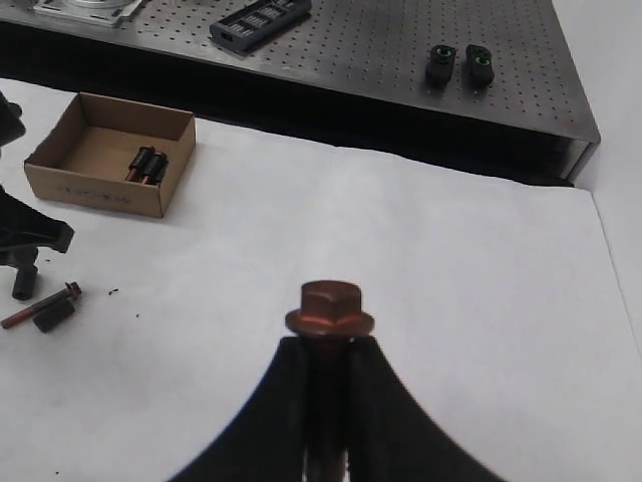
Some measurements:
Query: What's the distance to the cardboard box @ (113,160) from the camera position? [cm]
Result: Around 63 centimetres.
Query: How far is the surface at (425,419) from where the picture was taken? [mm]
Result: Around 77 millimetres.
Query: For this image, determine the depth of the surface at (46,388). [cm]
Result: Around 44 centimetres.
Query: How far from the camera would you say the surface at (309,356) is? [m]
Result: Around 0.10 metres.
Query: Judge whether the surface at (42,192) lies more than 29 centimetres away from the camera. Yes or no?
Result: Yes.
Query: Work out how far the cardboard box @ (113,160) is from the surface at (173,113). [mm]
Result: Around 95 millimetres.
